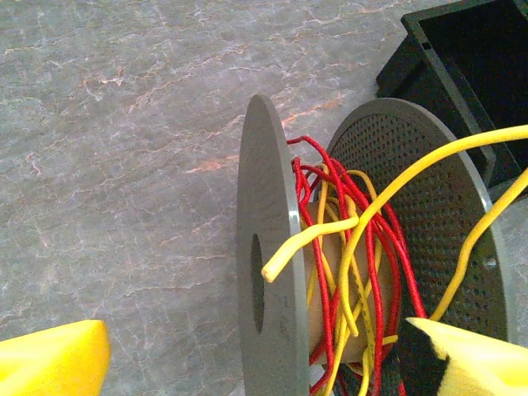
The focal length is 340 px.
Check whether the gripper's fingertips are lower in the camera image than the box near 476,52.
yes

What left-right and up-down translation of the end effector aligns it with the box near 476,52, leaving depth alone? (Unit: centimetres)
23.3 cm right and 6.5 cm up

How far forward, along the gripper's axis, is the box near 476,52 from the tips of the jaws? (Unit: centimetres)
32.1 cm

